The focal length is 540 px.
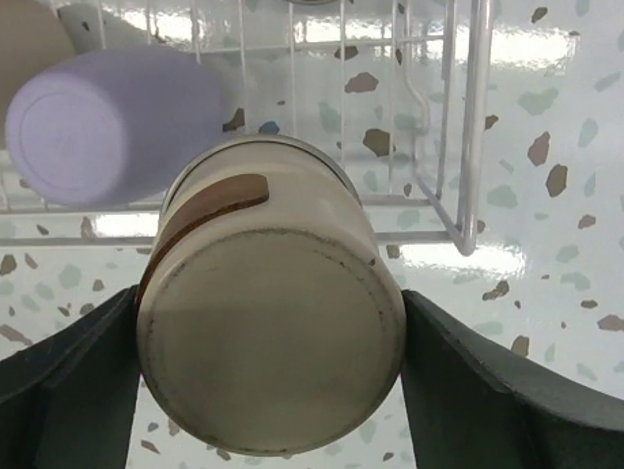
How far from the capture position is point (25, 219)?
375mm

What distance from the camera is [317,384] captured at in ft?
0.41

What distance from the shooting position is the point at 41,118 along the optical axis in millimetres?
196

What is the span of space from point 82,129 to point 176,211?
8.5 centimetres

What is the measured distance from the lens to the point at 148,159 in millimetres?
214

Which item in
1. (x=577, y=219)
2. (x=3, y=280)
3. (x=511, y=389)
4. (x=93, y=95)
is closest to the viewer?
(x=511, y=389)

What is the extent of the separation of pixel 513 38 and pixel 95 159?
249 mm

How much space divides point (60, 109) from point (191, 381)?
12.7cm

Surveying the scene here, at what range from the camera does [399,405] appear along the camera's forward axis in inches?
15.78

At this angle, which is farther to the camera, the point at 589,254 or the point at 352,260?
the point at 589,254

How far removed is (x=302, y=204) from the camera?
12.1cm

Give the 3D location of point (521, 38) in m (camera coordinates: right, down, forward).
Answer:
(0.122, -0.114, 0.319)

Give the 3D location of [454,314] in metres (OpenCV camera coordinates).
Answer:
(0.098, 0.055, 0.376)

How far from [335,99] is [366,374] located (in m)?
0.24

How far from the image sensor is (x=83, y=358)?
9.6 cm

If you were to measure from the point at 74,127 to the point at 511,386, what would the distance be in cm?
17.7

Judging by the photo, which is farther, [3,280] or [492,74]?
[3,280]

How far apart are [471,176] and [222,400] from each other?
157mm

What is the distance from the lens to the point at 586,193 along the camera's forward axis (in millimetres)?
345

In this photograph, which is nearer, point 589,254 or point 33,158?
point 33,158

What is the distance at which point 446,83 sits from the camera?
0.33m

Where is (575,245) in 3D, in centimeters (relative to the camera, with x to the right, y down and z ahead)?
(17.0, 0.7, 35.5)

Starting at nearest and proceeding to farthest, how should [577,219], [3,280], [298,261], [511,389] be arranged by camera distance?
[511,389] → [298,261] → [577,219] → [3,280]
